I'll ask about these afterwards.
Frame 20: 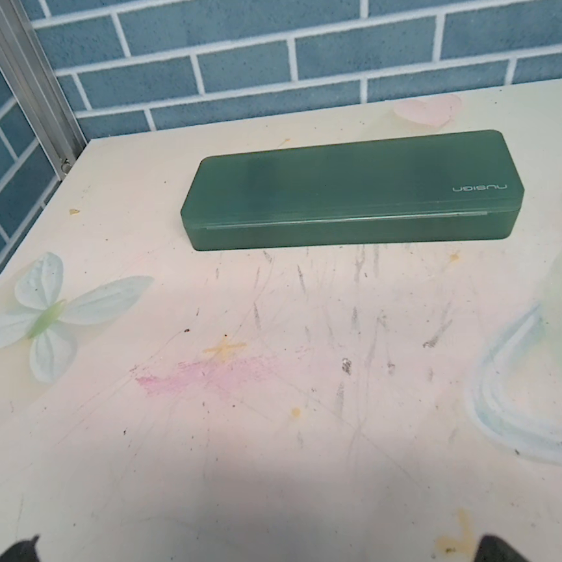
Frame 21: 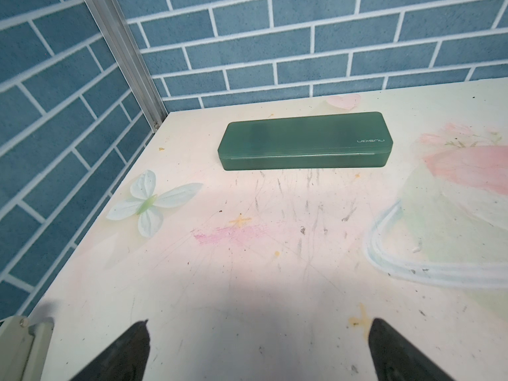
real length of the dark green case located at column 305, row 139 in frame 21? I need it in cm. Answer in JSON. {"estimate_cm": 20.1}
